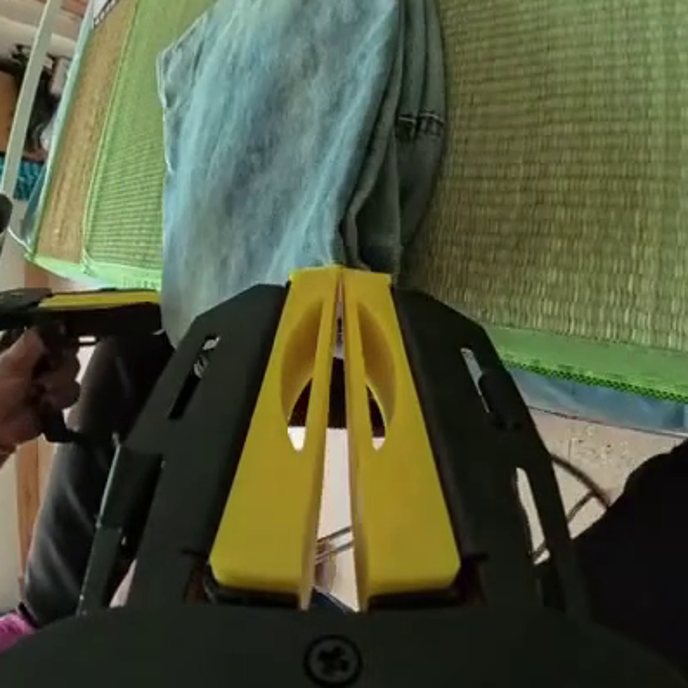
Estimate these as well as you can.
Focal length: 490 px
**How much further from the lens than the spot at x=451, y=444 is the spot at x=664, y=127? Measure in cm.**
That's about 11.8cm.

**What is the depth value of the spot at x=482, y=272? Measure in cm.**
27.1cm or so.

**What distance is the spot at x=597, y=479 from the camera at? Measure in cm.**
Somewhere near 73.2cm.

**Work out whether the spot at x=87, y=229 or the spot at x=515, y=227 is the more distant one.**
It would be the spot at x=87, y=229.

